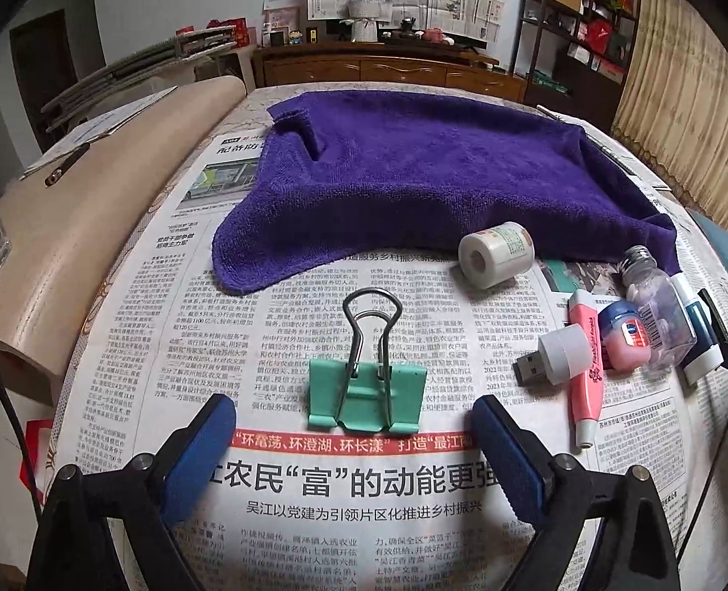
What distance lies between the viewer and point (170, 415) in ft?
0.348

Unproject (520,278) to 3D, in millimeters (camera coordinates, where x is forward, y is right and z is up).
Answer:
(161, 90, 11)

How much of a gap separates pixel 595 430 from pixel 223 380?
176 millimetres

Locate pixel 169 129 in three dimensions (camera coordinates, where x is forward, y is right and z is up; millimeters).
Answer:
(234, -197, 175)

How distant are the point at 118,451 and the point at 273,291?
0.372 ft

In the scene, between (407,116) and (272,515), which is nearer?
(272,515)

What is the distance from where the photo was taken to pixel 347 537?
3.26 inches

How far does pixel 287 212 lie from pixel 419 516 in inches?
5.66

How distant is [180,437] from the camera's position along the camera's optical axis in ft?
0.236

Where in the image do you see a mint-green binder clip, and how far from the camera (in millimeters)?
(368, 391), 104 millimeters

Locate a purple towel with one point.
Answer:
(433,182)

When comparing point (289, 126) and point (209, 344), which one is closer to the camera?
point (209, 344)

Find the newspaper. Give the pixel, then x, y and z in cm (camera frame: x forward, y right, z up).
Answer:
(309, 485), at (9.5, -2.0, -6.9)

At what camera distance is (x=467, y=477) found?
3.83 inches

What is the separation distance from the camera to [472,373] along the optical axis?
0.125m

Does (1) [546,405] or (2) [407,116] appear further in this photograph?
(2) [407,116]

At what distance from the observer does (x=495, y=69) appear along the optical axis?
5.301 ft

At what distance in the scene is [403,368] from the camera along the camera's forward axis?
0.336ft

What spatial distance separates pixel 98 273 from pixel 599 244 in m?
0.340

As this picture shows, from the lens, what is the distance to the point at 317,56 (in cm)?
147.6

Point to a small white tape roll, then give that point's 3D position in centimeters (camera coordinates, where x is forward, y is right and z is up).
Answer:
(496, 254), at (13.4, 6.2, 2.0)
